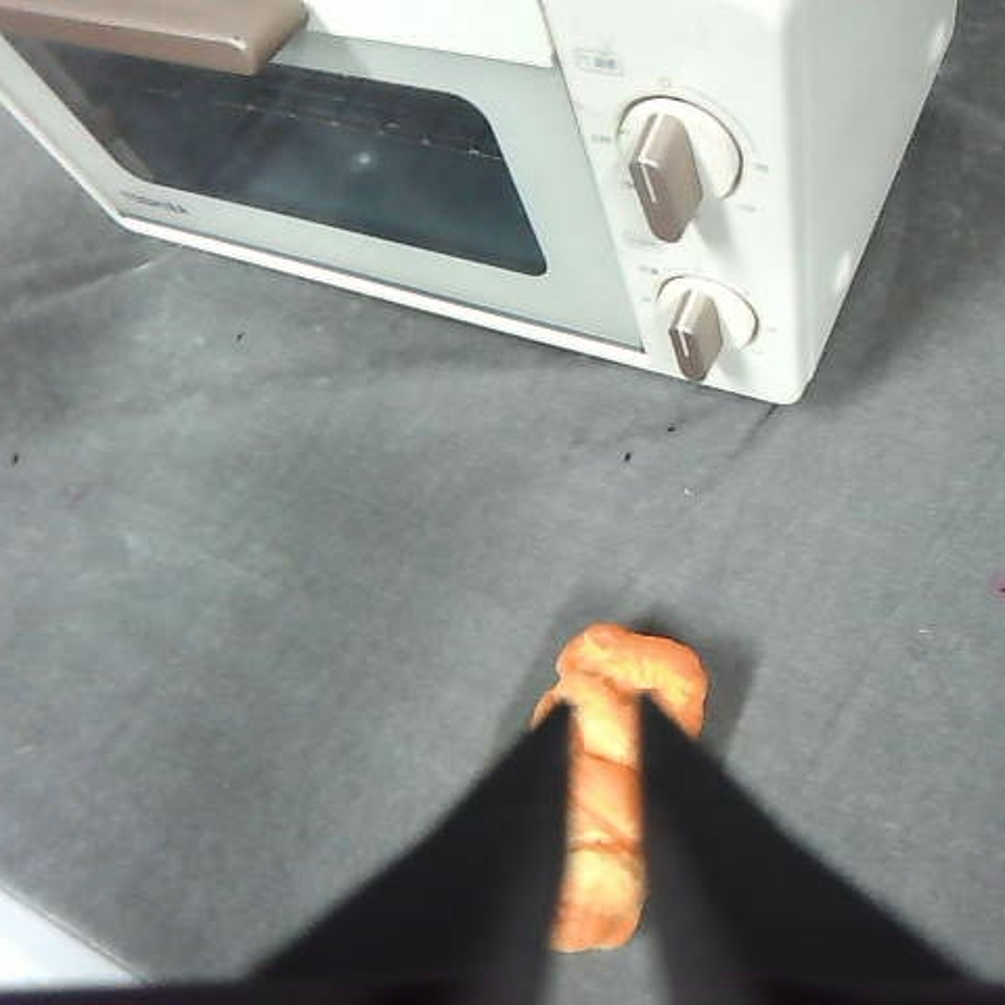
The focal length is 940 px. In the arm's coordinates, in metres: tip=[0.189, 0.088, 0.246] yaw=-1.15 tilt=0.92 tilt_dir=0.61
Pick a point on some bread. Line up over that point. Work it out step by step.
Bread: pixel (610, 664)
Spot straight below the gripper: (766, 925)
Error right in the image ≈ -0.043 m
Error up in the image ≈ 0.078 m
Image right, in the arm's axes = (cos(yaw), sin(yaw)) = (cos(-1.15), sin(-1.15)) = (0.408, -0.913)
Image up, in the arm's axes = (-sin(yaw), cos(yaw)) = (0.913, 0.408)
Move = error right × image right + error up × image up = -0.043 × (0.408, -0.913) + 0.078 × (0.913, 0.408) = (0.054, 0.071) m
Target = tip + move = (0.189, 0.088) + (0.054, 0.071) = (0.243, 0.159) m
Distance to move = √(0.054² + 0.071²) = 0.089 m
Lined up before moving (within 0.02 m)? 0.089 ≥ 0.02, so no
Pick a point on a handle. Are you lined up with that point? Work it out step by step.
Handle: pixel (233, 36)
Spot straight below the gripper: (766, 925)
Error right in the image ≈ -0.111 m
Error up in the image ≈ 0.209 m
Image right, in the arm's axes = (cos(yaw), sin(yaw)) = (cos(-1.15), sin(-1.15)) = (0.408, -0.913)
Image up, in the arm's axes = (-sin(yaw), cos(yaw)) = (0.913, 0.408)
Move = error right × image right + error up × image up = -0.111 × (0.408, -0.913) + 0.209 × (0.913, 0.408) = (0.146, 0.187) m
Target = tip + move = (0.189, 0.088) + (0.146, 0.187) = (0.335, 0.275) m
Distance to move = √(0.146² + 0.187²) = 0.237 m
Lined up (within 0.02 m)? 0.237 ≥ 0.02, so no
